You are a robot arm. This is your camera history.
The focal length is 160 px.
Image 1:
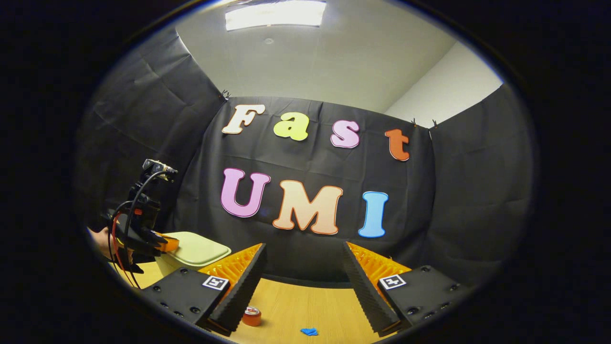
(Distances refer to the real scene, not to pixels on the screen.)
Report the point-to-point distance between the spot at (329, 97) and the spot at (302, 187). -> 83.5 inches.
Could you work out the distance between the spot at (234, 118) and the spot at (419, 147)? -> 57.0 inches.
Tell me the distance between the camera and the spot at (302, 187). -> 35.6 inches.
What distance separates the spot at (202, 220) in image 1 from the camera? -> 31.9 inches.
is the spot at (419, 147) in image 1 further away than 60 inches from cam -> No.
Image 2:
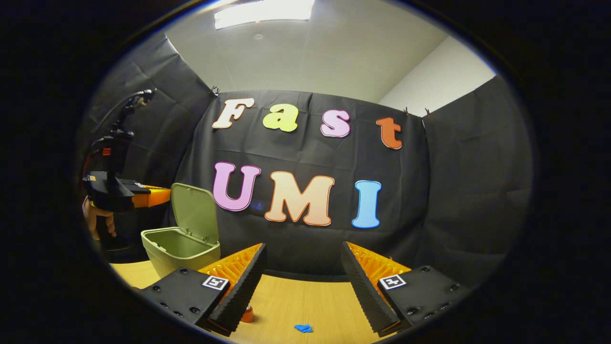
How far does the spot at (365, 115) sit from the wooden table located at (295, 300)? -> 52.6 inches.
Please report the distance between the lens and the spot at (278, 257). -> 32.0 inches.
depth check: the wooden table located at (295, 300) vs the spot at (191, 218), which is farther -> The wooden table located at (295, 300).
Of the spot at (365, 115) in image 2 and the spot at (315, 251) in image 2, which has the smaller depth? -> The spot at (315, 251) in image 2.
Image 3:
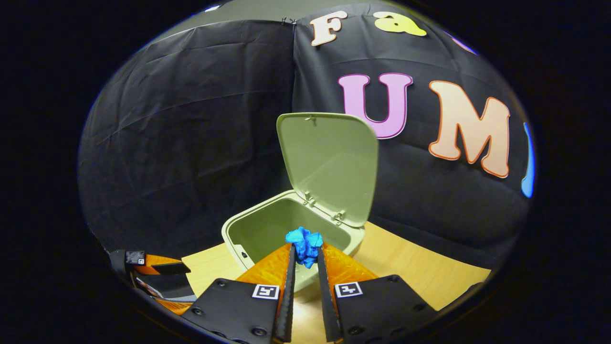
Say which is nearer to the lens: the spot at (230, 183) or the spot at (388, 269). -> The spot at (388, 269).
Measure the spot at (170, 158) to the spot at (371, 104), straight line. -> 37.9 inches.
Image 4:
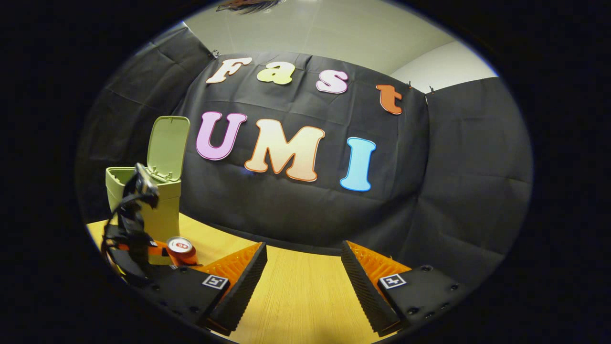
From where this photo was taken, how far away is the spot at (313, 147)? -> 29.9 inches.
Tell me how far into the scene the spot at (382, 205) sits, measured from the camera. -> 31.3 inches.
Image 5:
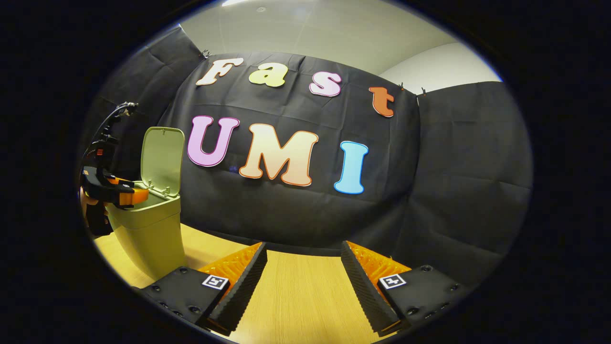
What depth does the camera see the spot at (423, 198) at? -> 30.9 inches.
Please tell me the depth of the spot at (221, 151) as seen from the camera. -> 28.1 inches.
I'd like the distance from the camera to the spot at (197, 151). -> 27.4 inches.
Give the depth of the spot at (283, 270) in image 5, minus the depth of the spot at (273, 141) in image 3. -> -13.6 inches.
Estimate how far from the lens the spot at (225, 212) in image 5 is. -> 29.7 inches.
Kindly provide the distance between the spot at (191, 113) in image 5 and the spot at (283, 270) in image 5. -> 40.9 inches.
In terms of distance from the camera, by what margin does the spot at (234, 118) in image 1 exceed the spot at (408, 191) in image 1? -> 7.2 inches.
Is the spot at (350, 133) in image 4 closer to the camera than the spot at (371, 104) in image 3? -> No.
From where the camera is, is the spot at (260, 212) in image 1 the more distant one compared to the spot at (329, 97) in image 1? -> No.
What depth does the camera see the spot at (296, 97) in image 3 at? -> 30.3 inches.
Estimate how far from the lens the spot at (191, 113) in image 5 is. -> 26.1 inches.
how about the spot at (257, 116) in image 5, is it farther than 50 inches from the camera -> No.
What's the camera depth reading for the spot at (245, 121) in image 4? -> 29.2 inches.
